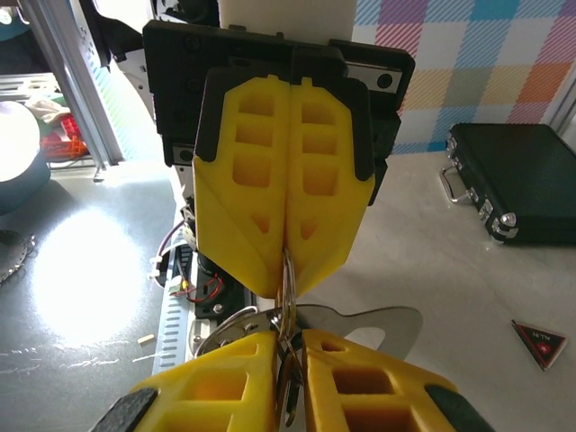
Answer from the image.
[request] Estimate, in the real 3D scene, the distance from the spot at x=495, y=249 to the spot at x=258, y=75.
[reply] Best guess: 59.5 cm.
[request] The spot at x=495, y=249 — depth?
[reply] That's 57.9 cm.
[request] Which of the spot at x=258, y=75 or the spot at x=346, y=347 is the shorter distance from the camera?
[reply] Going with the spot at x=346, y=347.
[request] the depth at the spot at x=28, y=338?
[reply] 47.5 cm, roughly.
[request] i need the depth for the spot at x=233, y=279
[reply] 52.9 cm.
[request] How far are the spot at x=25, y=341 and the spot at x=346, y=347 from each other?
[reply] Around 55.1 cm, point to point.
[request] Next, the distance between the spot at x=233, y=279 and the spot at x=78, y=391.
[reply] approx 23.5 cm
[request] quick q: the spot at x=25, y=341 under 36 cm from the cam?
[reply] nope
